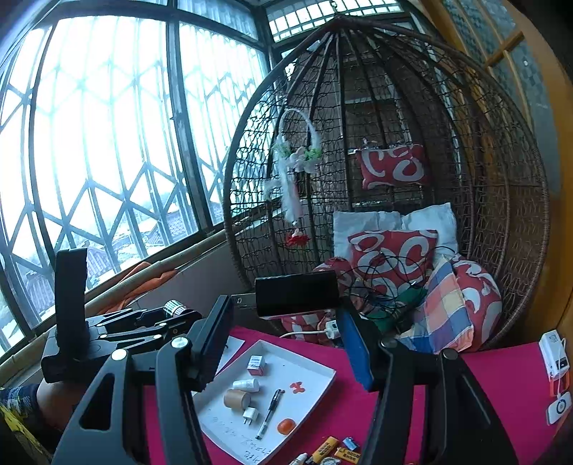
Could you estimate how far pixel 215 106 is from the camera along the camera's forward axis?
1.027m

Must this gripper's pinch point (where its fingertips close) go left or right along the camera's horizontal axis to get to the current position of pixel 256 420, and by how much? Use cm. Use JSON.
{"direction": "left", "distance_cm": 6.4}

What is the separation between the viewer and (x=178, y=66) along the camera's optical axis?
25.40 inches

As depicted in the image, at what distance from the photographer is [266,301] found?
10.3 centimetres

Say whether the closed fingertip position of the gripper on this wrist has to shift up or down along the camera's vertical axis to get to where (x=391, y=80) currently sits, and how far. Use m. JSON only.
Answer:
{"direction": "up", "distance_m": 0.574}

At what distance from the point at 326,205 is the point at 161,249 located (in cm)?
74.1

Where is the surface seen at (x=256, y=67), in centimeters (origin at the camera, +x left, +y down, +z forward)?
(21.1, -129.4, 124.7)

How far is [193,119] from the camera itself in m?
0.920

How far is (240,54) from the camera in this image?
109.6cm

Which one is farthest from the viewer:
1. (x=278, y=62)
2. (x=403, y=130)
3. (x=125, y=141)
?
(x=278, y=62)

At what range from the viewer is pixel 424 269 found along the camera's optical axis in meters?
0.720

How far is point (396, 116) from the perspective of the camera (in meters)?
0.809

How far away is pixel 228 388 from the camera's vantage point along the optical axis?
46.5 centimetres

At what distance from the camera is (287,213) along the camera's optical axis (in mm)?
701

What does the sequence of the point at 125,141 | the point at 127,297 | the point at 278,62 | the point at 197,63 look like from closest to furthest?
the point at 127,297 < the point at 125,141 < the point at 197,63 < the point at 278,62

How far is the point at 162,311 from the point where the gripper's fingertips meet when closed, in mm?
170

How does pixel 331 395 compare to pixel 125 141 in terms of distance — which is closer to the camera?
pixel 331 395

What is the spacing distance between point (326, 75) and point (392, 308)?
0.830m

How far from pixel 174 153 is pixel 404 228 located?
3.474ft

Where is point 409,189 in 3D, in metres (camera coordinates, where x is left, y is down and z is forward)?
(-0.588, -0.242, 0.894)

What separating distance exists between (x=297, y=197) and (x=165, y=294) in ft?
1.718

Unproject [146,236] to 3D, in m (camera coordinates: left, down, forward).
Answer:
(0.554, -0.018, 0.753)

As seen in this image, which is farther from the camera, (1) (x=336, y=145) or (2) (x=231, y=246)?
(1) (x=336, y=145)

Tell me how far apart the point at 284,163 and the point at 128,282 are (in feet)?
2.015

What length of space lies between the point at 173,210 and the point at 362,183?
846mm

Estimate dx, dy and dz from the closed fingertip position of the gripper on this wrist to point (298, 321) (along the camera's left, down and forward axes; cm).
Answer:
(-4.0, 20.1, 48.6)

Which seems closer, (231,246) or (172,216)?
(231,246)
